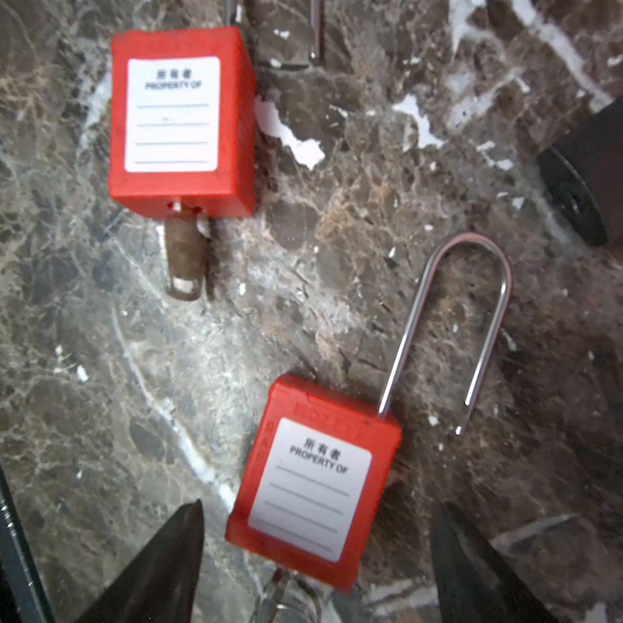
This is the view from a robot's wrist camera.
**Question:** Which way should the end effector shift to line up with the key seen at (x=279, y=592), left or right?
**Answer:** left

**Question:** how far r the fingers from the red padlock seen at (x=312, y=485)
(in cm)
**Answer:** 0.8

